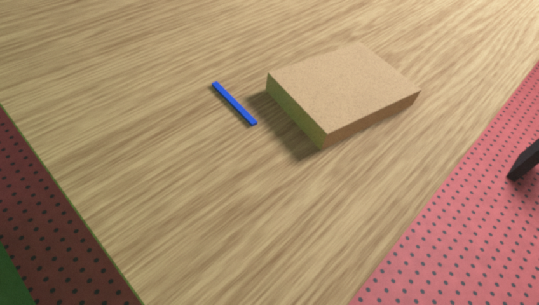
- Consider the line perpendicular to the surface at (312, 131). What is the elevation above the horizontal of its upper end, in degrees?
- 0 deg
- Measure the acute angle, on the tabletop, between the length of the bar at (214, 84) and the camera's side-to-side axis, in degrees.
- 51 deg
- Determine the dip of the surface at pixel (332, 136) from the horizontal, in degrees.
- 90 deg
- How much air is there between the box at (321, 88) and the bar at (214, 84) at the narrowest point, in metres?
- 0.054 m
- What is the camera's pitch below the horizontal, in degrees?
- 51 deg
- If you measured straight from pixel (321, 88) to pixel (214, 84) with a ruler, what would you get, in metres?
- 0.170 m
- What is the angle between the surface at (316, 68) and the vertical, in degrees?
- 90 deg
